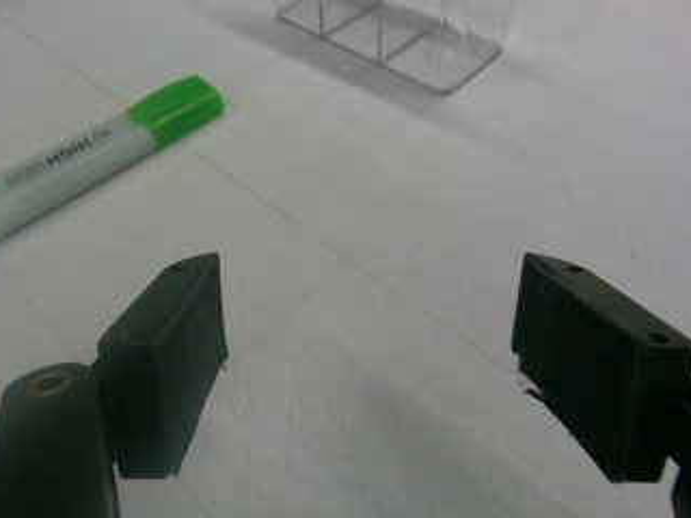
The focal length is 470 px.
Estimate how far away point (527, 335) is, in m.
0.094
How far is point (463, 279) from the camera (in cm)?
17.5
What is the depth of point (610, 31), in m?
0.270
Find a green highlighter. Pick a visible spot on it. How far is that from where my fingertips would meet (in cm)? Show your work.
Where the fingertips would meet: pixel (364, 285), depth ≈ 11.2 cm
Green highlighter: pixel (18, 195), depth ≈ 18.8 cm
Forward = object depth - fingertip depth = 18.8 - 11.2 = 7.6 cm
Right of the fingertips ≈ -13.3 cm
Down from the fingertips ≈ -3.2 cm
Straight-line distance = √(forward² + right² + down²) = √(7.6² + (-13.3)² + (-3.2)²) = 15.6 cm
